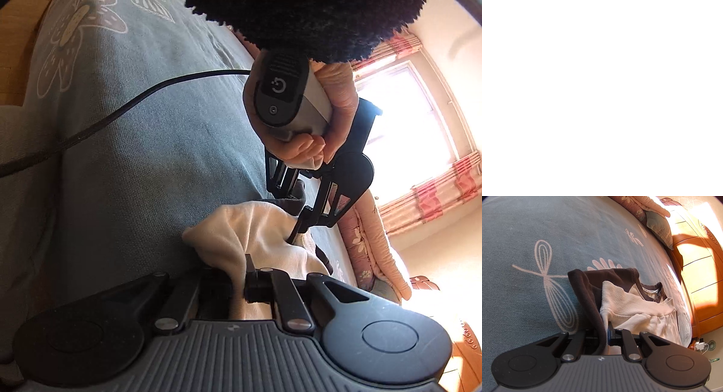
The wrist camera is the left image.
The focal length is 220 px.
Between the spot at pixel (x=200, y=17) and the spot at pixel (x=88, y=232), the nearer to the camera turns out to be the spot at pixel (x=88, y=232).
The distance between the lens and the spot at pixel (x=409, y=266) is 1791mm.
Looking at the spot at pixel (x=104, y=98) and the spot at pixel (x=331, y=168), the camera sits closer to the spot at pixel (x=104, y=98).
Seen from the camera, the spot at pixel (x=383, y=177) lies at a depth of 2262mm.
